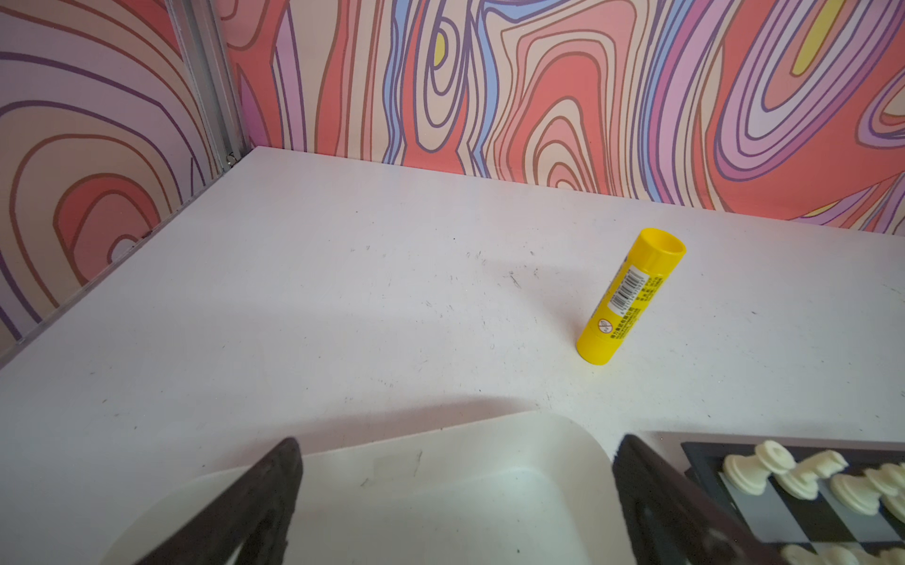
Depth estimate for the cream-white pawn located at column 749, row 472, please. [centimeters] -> Somewhere near 15.8 centimeters.
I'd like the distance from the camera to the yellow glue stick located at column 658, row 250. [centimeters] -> Roughly 17.5 centimeters from the viewpoint.
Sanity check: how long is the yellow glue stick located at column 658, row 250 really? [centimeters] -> That's around 9.7 centimeters.
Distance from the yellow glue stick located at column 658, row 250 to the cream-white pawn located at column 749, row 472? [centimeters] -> My estimate is 11.2 centimeters.
